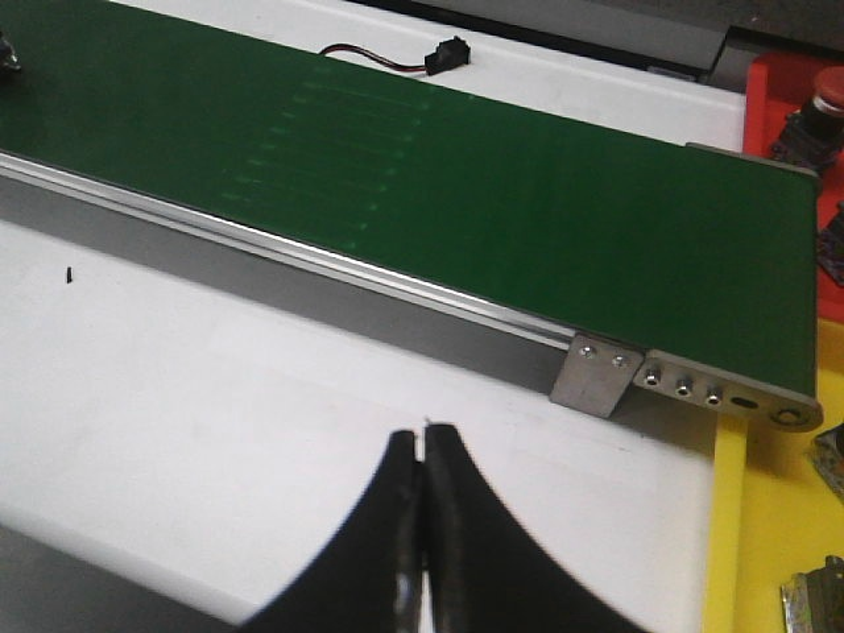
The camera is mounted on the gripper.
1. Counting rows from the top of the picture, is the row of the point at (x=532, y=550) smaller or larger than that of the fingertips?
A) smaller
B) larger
B)
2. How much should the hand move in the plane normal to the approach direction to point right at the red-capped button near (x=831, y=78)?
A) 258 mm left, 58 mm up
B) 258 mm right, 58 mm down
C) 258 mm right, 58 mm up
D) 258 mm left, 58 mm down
C)
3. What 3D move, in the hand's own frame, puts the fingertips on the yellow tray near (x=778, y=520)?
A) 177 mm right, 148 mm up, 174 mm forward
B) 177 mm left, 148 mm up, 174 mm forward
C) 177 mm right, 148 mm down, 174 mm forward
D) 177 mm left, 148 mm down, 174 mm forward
C)
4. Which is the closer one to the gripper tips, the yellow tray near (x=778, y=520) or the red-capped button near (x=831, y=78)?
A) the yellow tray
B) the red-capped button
A)
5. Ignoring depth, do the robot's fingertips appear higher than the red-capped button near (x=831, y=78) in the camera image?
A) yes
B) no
B)
